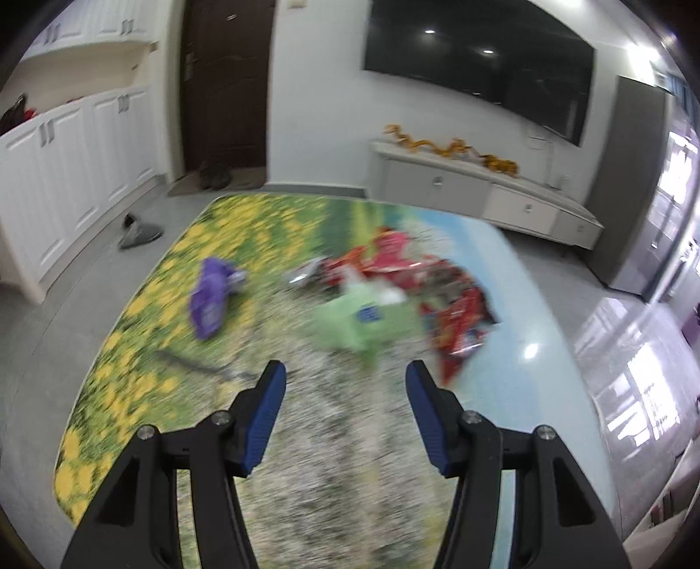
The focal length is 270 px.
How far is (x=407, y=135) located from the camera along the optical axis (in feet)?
3.991

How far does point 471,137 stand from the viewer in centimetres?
127.8

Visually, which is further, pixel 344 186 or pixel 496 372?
pixel 344 186

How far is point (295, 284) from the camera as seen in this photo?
286 mm

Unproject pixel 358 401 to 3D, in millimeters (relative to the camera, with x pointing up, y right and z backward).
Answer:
(-89, 10, -213)

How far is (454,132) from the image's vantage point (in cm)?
127.2

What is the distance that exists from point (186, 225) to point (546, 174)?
2362mm

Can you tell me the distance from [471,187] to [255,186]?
137.8 cm

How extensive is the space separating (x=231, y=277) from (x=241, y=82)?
215.4 cm

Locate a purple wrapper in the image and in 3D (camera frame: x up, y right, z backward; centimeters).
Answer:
(210, 298), at (-0.3, -13.2, -23.6)

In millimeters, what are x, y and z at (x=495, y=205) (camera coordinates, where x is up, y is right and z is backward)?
(513, 851, -1300)

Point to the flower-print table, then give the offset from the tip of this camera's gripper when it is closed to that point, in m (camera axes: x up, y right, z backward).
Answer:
[524,333], offset (-0.014, 0.228, -0.155)

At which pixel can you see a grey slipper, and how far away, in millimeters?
(140,231), 1092 millimeters

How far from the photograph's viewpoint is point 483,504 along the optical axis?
0.042m

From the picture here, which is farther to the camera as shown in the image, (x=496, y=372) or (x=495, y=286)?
(x=495, y=286)

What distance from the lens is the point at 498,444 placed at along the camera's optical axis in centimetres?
6.0

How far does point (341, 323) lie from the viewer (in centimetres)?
22.1

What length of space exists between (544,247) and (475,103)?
1126 mm

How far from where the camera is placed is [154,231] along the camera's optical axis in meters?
1.147

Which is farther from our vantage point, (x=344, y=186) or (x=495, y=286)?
(x=344, y=186)
